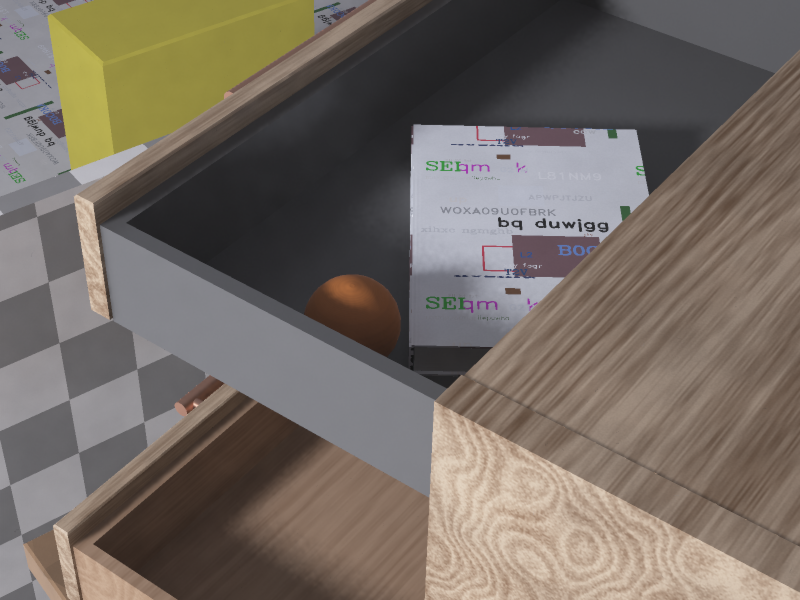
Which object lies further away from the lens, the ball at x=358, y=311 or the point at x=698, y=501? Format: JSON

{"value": "ball at x=358, y=311"}

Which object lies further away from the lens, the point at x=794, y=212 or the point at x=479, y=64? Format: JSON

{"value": "point at x=479, y=64"}

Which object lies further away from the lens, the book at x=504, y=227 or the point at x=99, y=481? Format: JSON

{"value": "point at x=99, y=481"}

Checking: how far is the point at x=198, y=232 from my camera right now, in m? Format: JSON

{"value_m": 0.691}

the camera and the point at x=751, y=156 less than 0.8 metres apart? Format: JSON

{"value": true}

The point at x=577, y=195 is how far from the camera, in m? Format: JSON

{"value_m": 0.724}

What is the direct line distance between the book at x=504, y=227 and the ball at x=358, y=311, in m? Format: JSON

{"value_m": 0.112}

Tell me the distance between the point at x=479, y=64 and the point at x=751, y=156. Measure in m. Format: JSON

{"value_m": 0.248}

